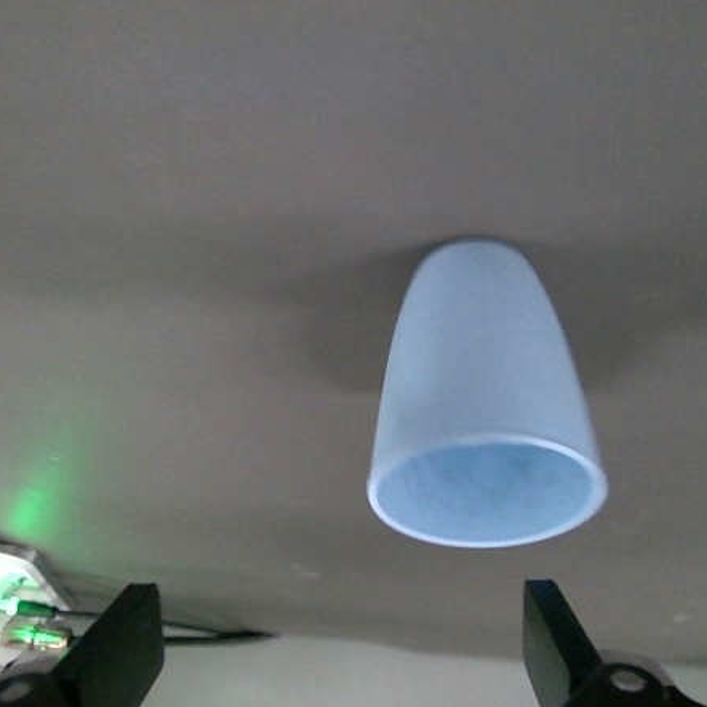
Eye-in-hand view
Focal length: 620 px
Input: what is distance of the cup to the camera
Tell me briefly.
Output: In camera coordinates, the cup has a depth of 17.9 centimetres.
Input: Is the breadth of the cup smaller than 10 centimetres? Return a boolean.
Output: true
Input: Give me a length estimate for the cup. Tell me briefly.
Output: At full length, the cup measures close to 11.7 centimetres.
